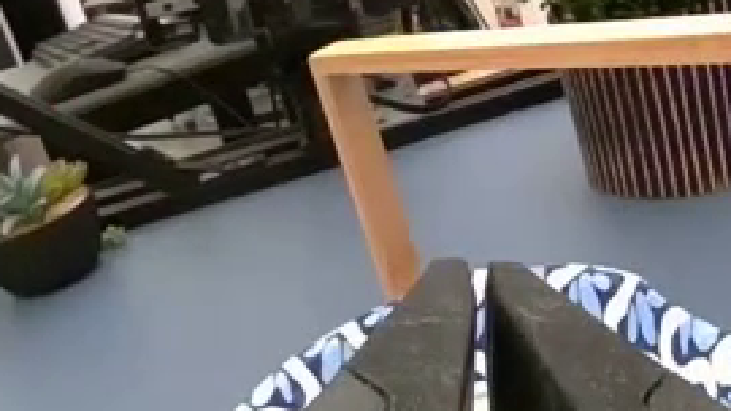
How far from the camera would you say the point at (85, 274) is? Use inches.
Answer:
approx. 28.1 in
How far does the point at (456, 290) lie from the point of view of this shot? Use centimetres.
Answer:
approx. 9.5 cm
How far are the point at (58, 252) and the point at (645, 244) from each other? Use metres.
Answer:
approx. 0.447 m
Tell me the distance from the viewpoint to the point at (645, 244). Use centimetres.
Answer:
approx. 48.8 cm
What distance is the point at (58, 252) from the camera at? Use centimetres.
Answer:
approx. 69.5 cm
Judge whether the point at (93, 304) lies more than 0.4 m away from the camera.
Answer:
yes
